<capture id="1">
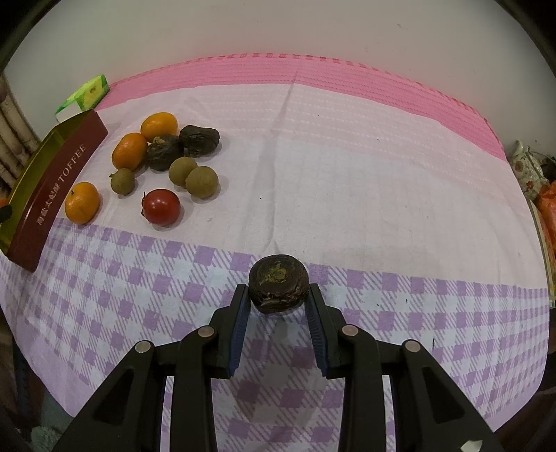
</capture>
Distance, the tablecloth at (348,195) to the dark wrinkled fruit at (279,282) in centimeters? 9.4 centimeters.
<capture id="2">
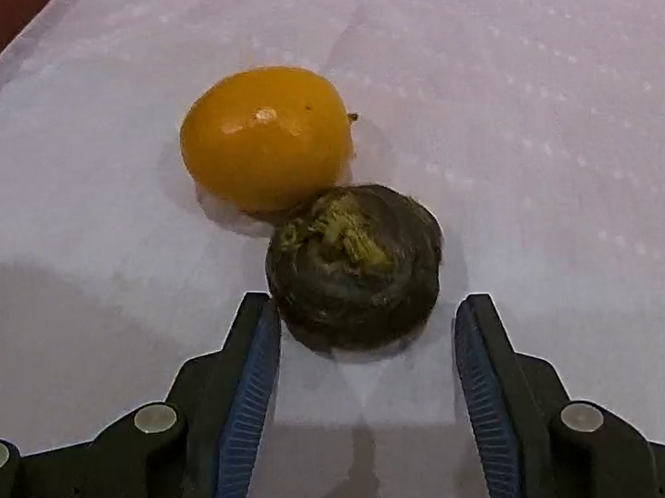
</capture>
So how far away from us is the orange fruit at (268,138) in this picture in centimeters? 12.0 centimeters.
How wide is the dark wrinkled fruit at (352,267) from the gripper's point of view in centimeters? 3.7 centimeters.
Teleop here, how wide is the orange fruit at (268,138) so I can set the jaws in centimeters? 3.9 centimeters.
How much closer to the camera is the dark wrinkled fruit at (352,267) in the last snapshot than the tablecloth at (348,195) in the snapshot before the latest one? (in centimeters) 4.9 centimeters.
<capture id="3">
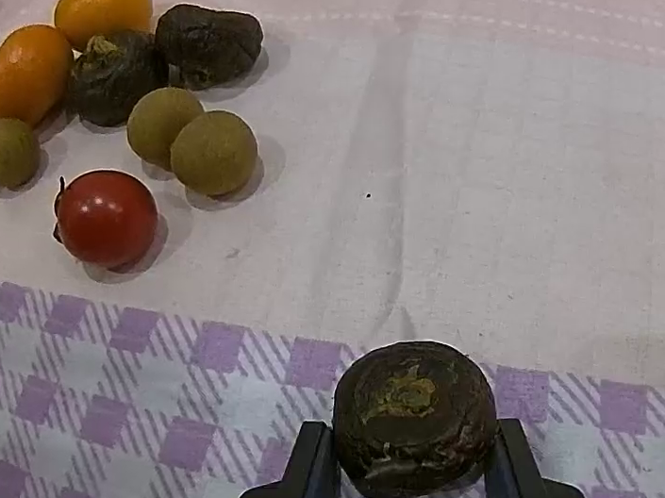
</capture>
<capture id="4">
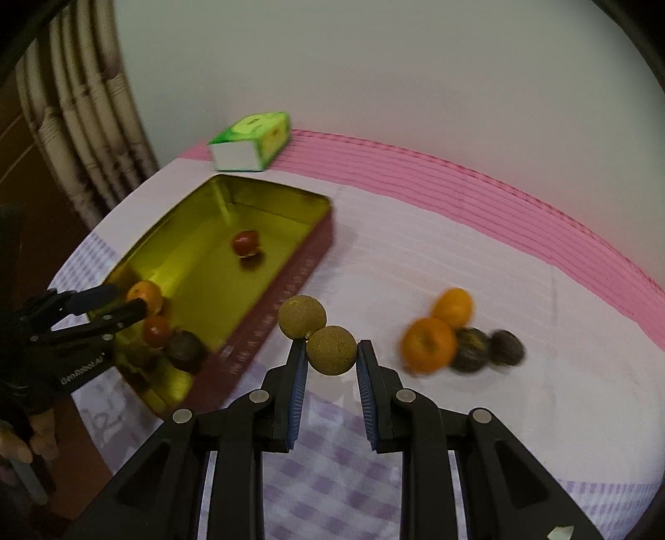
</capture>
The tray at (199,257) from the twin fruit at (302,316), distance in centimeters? 20.6 centimeters.
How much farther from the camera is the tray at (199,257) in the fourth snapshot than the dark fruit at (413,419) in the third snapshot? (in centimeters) 15.7 centimeters.
